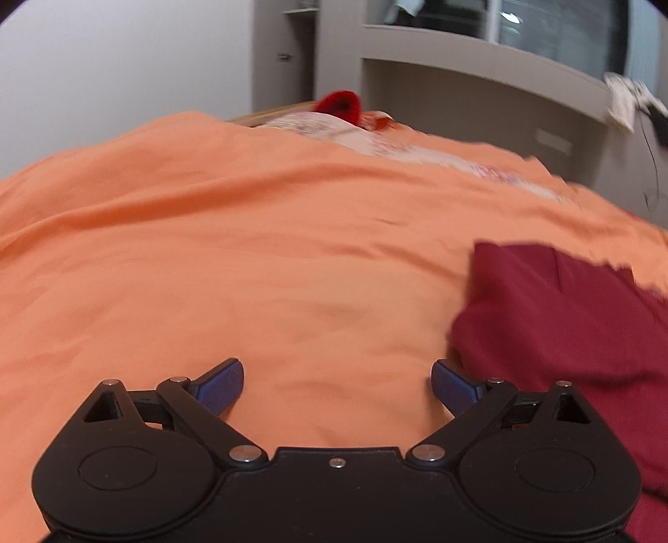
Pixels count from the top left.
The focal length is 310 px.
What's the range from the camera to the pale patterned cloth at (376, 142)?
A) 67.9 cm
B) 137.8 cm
A
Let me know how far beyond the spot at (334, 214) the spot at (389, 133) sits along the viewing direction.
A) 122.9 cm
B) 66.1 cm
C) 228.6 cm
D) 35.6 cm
B
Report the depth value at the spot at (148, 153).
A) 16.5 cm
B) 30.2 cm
B
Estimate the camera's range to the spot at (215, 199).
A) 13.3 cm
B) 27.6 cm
B
